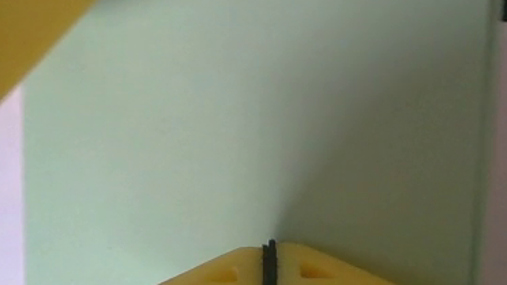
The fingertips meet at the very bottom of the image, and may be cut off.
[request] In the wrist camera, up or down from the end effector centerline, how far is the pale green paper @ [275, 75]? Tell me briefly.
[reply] You need 3.3 centimeters up.
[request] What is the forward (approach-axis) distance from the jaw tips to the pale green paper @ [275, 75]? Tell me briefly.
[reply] I'd say 1.2 centimeters.
